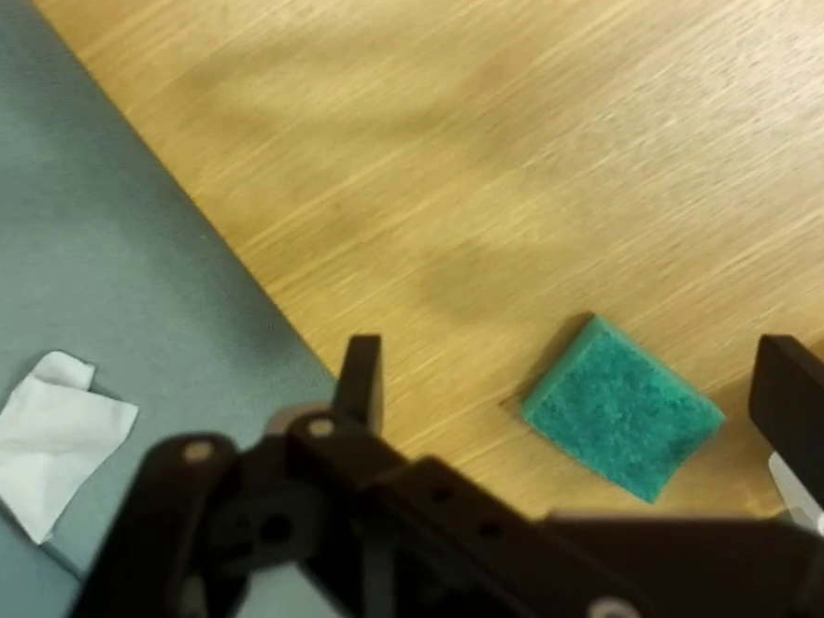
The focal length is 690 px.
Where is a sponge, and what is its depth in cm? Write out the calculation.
Pixel: (623, 412)
Opposite edges: (552, 361), (684, 462)
Span in the image = √((684 − 552)² + (462 − 361)²) = 166 px
Actual span ≈ 8.8 cm
Depth = focal length × actual span / span in the image = 690 × 8.8 / 166 = 36.6 cm
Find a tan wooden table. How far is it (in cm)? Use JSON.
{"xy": [394, 179], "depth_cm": 31.0}
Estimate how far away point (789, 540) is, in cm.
9.1
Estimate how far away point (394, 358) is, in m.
0.337
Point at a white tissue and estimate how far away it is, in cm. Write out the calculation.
Pixel: (53, 441)
Opposite edges: (3, 406), (90, 475)
Span in the image = √((90 − 3)² + (475 − 406)²) = 111 px
Actual span ≈ 9.8 cm
Depth = focal length × actual span / span in the image = 690 × 9.8 / 111 = 60.9 cm
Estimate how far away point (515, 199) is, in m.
0.315
